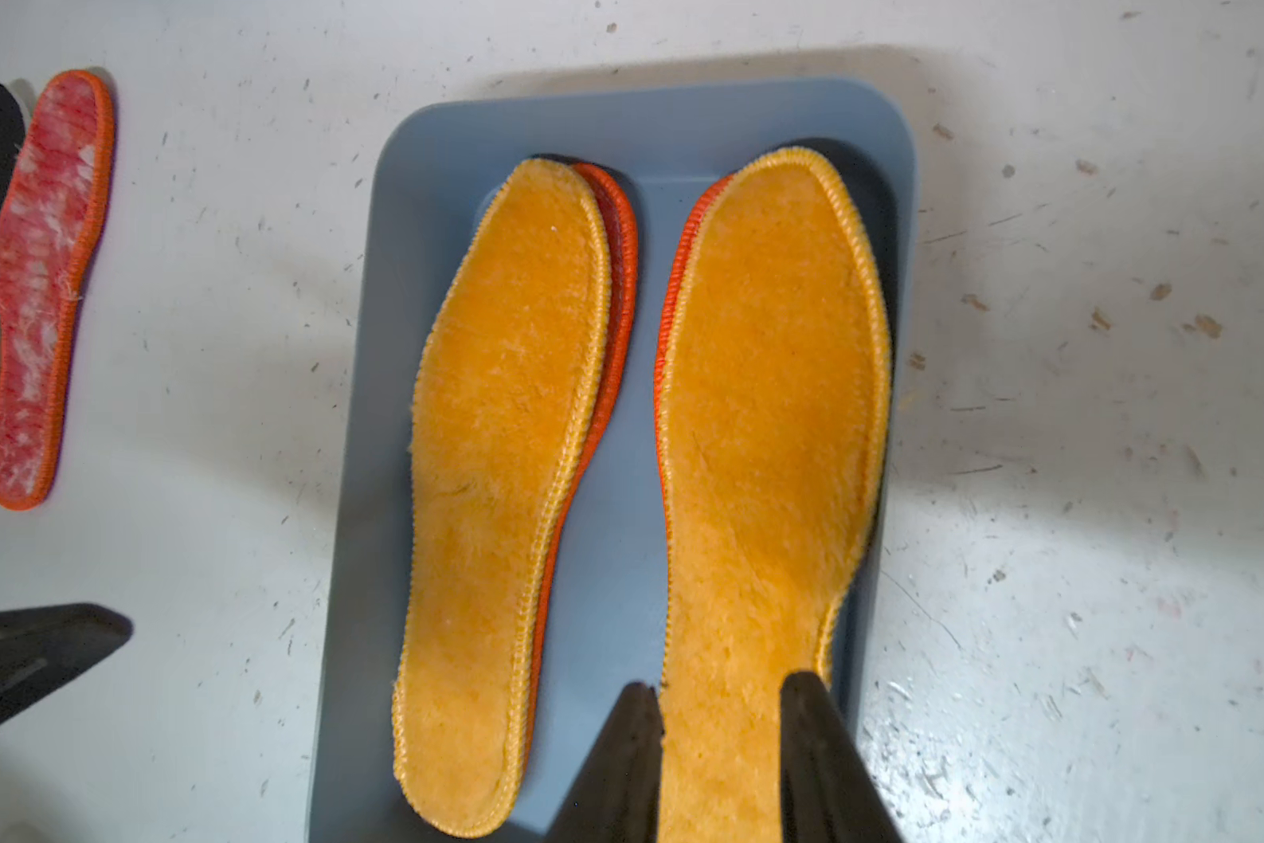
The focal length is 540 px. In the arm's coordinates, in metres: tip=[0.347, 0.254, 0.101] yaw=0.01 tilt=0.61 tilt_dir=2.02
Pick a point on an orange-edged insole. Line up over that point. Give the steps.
Orange-edged insole: pixel (775, 330)
Spot straight below the gripper: (776, 614)
Error right in the image ≈ 0.001 m
Error up in the image ≈ 0.078 m
Image right, in the arm's axes = (cos(yaw), sin(yaw)) = (cos(0.01), sin(0.01)) = (1.000, 0.010)
Image up, in the arm's axes = (-sin(yaw), cos(yaw)) = (-0.010, 1.000)
Move = error right · image right + error up · image up = 0.001 · (1.000, 0.010) + 0.078 · (-0.010, 1.000) = (0.000, 0.078) m
New position = tip + move = (0.347, 0.254) + (0.000, 0.078) = (0.347, 0.332) m
Length of the move = √(0.000² + 0.078²) = 0.078 m
Lined up before the move (within 0.02 m)? 0.078 ≥ 0.02, so no
